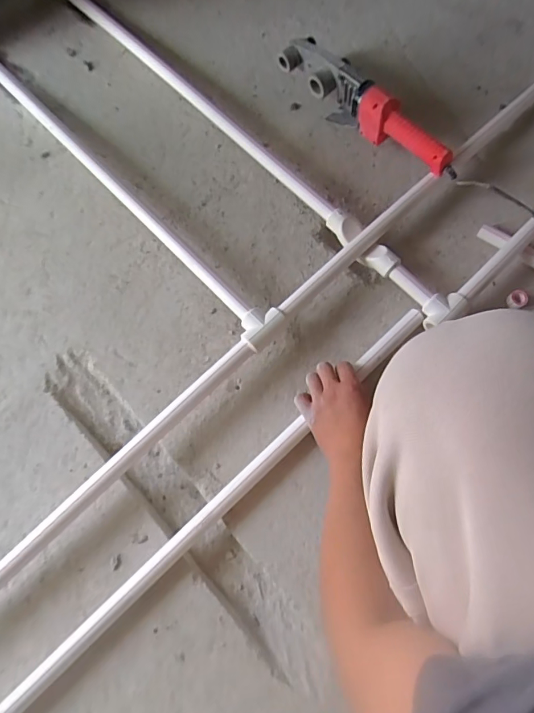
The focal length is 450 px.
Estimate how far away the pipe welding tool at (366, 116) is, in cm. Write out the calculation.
Edges: (287, 45), (455, 178)
Actual span parallel to the image plane ≈ 35.0 cm
Span in pixels = sqrt((455 - 287)^2 + (178 - 45)^2) = 214 px
Distance = focal length * actual span / span in pixels = 450 * 35.0 / 214 = 73.6 cm
